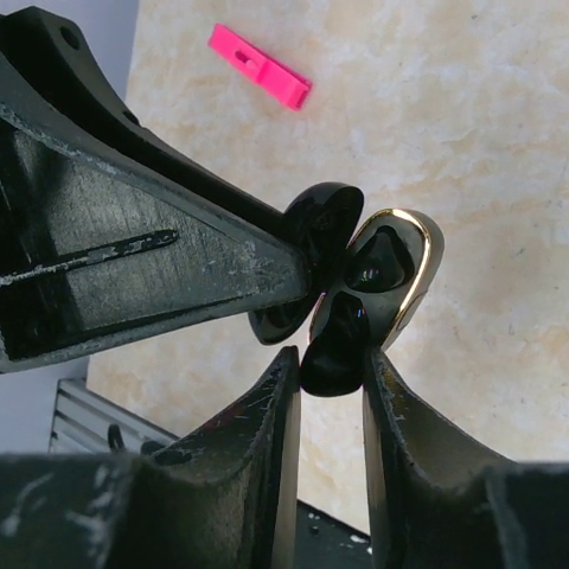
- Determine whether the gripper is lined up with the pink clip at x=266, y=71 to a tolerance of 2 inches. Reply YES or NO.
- NO
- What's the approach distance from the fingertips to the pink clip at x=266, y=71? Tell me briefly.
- Approx. 15 inches.
